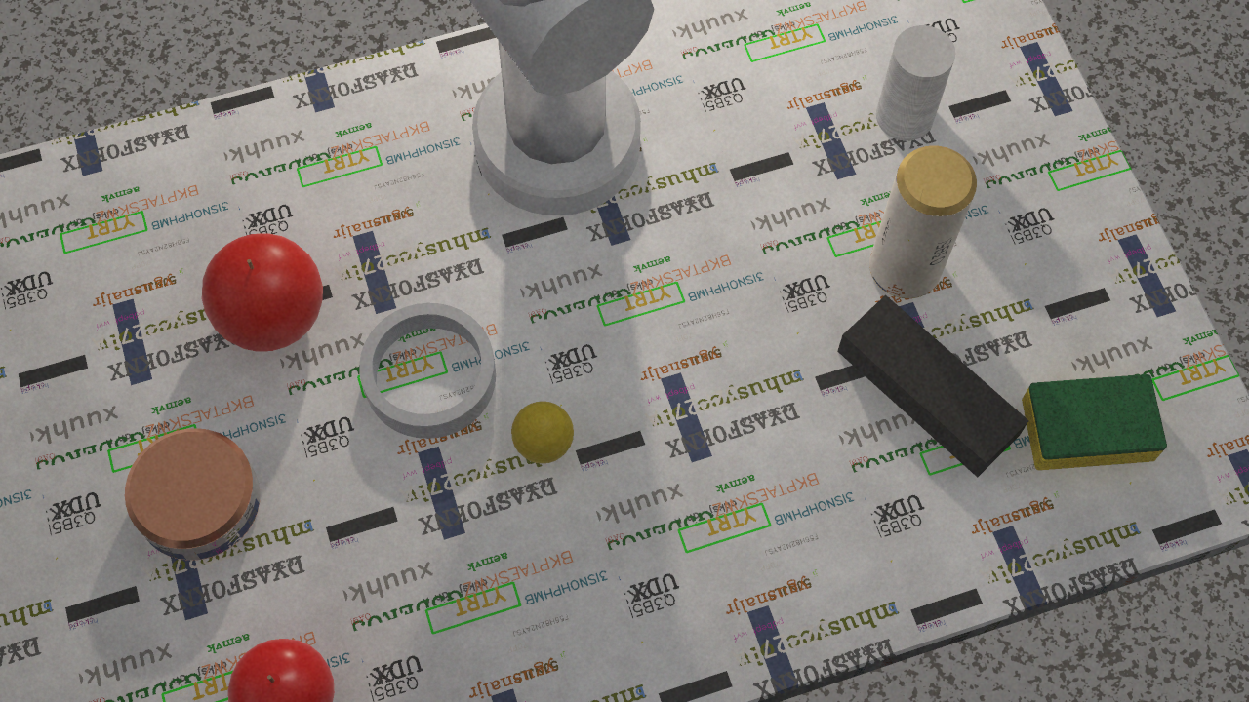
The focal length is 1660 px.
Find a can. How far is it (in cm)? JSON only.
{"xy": [921, 220], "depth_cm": 109.7}
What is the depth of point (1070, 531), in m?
1.135
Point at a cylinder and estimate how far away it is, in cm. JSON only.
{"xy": [914, 82], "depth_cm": 118.8}
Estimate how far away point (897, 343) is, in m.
1.160
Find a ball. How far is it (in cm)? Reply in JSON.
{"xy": [543, 432], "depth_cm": 111.7}
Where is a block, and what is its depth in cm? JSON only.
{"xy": [932, 385], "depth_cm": 114.7}
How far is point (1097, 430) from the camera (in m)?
1.135
